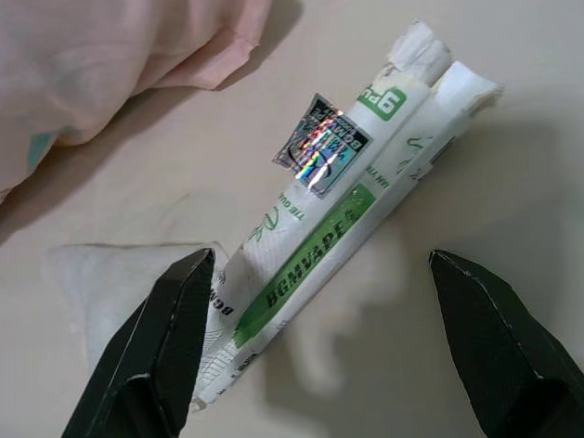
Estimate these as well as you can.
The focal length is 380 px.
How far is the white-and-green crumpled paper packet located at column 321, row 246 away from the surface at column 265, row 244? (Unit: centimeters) 1.7cm
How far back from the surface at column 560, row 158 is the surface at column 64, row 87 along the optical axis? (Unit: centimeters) 4.1cm
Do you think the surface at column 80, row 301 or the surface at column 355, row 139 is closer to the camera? the surface at column 355, row 139
